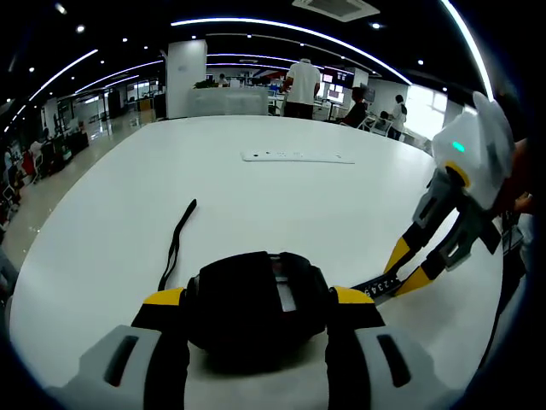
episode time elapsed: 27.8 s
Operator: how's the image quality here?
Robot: Strong fisheye, dark corners, slightly soft
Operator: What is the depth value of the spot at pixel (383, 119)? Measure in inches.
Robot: 129.8
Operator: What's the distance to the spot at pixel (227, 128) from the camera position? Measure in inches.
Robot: 23.3
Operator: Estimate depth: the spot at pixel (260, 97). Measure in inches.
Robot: 34.8
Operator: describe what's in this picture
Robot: A fisheye wrist view of a white table in an office, where one gripper holds a black rounded case and a second gripper on the right grips a black strip with white numbers.
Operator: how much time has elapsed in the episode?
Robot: 27.8 s have elapsed.
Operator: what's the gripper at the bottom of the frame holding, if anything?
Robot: It's holding a black rounded case between its two yellow-tipped fingers.
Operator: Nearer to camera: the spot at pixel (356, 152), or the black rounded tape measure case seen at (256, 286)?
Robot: black rounded tape measure case seen at (256, 286)
